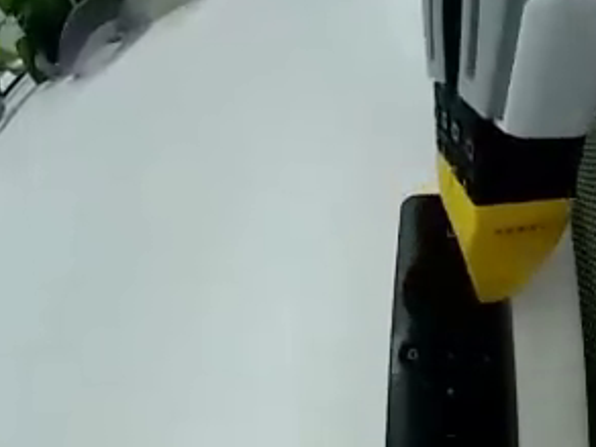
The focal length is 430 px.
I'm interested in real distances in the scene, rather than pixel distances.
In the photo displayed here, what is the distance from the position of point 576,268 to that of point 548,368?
0.144 ft

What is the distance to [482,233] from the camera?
0.312 ft

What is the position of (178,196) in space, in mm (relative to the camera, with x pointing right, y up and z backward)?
(-68, 16, -238)

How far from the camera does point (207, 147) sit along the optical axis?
0.847ft

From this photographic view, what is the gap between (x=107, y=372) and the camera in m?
0.183

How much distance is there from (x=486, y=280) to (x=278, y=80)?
21.9 centimetres

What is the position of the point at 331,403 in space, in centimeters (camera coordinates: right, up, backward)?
(0.9, -6.1, -13.9)

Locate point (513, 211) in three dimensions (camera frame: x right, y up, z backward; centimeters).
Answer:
(4.8, 0.4, -8.8)

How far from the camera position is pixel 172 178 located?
0.823ft

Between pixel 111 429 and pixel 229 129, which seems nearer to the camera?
pixel 111 429

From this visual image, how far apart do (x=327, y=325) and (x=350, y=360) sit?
0.66 inches

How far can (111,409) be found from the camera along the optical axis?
0.170 meters

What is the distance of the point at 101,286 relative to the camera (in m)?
0.218

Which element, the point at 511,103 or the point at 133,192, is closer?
the point at 511,103

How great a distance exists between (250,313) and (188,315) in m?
0.031

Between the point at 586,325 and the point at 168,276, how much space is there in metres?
0.183

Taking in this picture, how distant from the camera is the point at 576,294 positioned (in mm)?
128

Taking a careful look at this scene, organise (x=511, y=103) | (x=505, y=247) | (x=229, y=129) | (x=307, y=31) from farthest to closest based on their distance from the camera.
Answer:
(x=307, y=31) → (x=229, y=129) → (x=505, y=247) → (x=511, y=103)

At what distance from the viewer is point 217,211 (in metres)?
0.218

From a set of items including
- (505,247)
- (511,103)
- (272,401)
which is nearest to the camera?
(511,103)

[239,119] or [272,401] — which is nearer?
[272,401]

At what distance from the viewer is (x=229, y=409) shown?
15.1 cm

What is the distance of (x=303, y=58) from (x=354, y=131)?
0.105 meters
